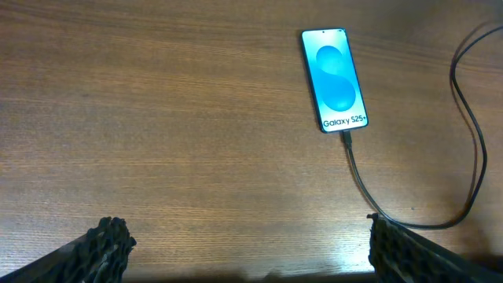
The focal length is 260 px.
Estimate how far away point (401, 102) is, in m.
0.400
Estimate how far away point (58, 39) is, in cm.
31.6
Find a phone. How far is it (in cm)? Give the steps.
Position in the image: (341, 110)
Opposite edges: (320, 29), (345, 129)
Size in the image = sqrt((345 - 320)**2 + (129 - 29)**2) = 103 px
Actual size ~ 15.6 cm
Distance from the camera = focal length * actual size / size in the image = 260 * 15.6 / 103 = 39.4 cm
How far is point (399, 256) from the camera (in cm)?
7.8
